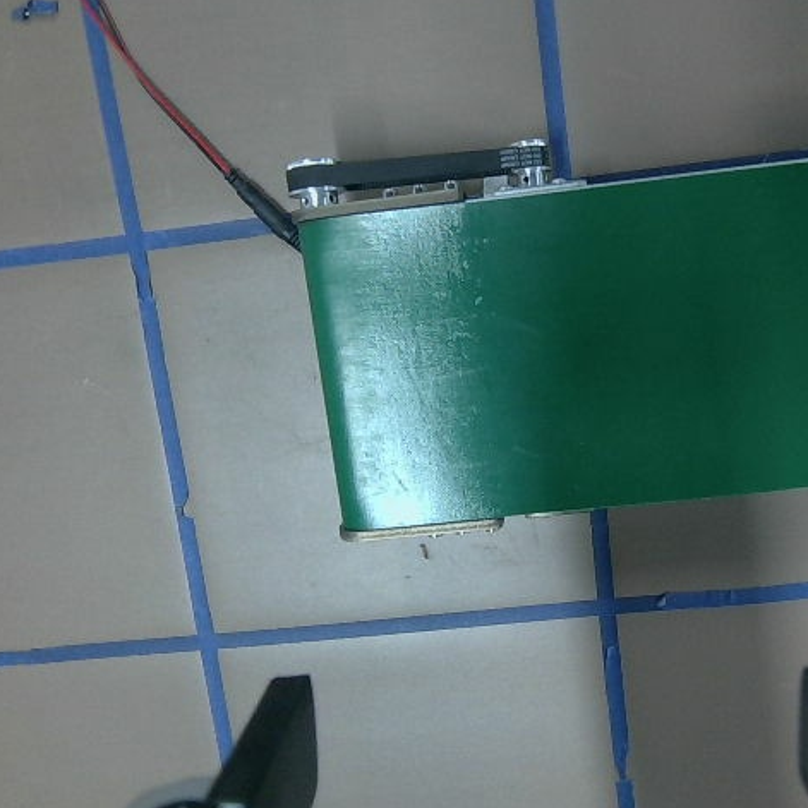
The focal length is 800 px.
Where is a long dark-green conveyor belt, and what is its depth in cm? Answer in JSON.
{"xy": [801, 323], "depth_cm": 36.1}
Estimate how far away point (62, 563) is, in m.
0.474
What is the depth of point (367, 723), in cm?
48.3
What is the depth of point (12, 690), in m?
0.491
